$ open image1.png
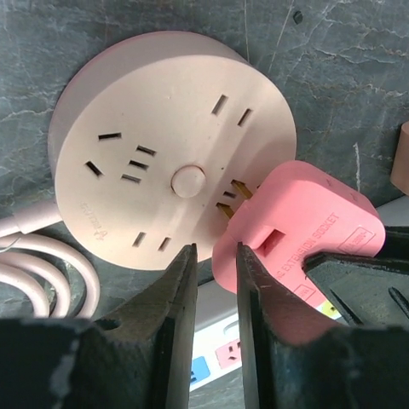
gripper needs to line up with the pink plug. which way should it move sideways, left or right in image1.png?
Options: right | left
right
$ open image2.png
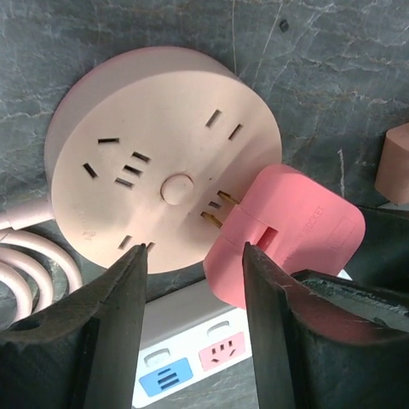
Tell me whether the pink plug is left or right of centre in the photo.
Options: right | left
right
